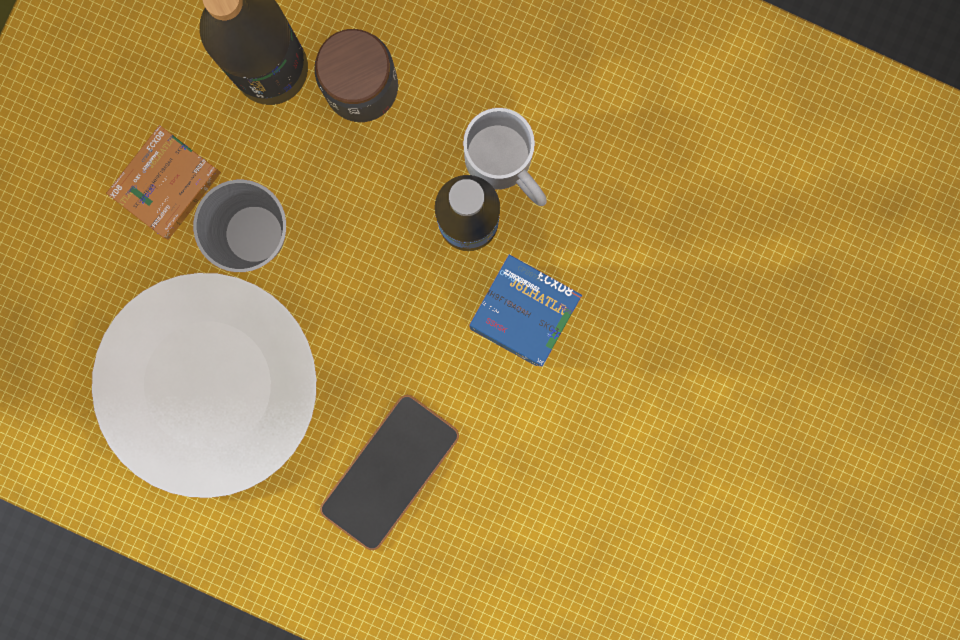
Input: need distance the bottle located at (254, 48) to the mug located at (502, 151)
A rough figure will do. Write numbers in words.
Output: one foot
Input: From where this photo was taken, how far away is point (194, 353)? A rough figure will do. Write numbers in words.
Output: five feet
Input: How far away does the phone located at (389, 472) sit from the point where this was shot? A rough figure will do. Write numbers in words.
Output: five feet
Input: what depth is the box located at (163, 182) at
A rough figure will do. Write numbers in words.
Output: five feet
